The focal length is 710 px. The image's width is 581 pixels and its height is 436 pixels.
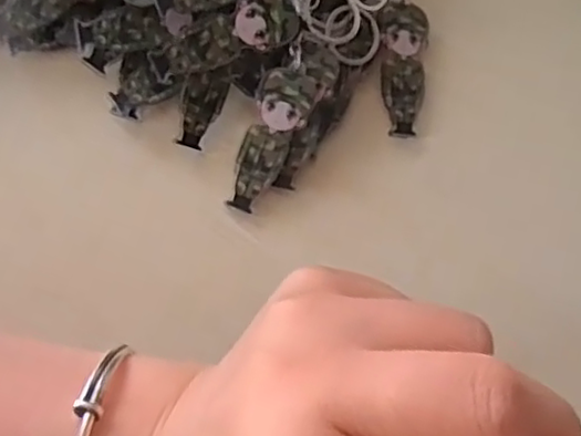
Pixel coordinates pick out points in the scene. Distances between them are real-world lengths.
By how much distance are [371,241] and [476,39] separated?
0.10 m

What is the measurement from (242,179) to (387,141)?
63 millimetres

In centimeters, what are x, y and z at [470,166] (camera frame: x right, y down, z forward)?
(7.4, -2.2, 29.4)

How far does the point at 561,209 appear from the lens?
11.46 inches

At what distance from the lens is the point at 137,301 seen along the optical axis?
0.897 feet

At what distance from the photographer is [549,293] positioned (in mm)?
283

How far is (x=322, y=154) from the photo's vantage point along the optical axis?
0.29m

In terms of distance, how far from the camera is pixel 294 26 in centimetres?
27.3

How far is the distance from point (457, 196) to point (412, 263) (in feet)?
0.11

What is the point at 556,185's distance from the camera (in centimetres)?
29.4

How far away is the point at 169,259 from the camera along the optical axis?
0.28 metres

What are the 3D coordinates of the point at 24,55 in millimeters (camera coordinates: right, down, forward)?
(-112, -69, 292)

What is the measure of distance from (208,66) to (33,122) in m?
0.08

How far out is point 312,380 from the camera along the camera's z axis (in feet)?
0.49

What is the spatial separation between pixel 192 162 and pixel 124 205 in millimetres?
32

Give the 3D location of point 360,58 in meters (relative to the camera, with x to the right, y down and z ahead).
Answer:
(0.029, -0.067, 0.294)

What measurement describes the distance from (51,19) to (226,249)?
0.12m

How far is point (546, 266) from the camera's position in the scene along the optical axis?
285 mm
